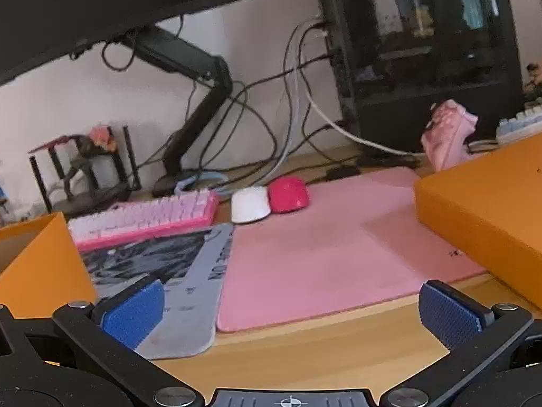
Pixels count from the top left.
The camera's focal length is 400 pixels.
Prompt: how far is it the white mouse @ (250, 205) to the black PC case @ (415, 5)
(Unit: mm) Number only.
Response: 458

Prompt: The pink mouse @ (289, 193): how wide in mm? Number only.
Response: 57

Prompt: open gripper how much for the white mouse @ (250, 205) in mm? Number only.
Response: 58

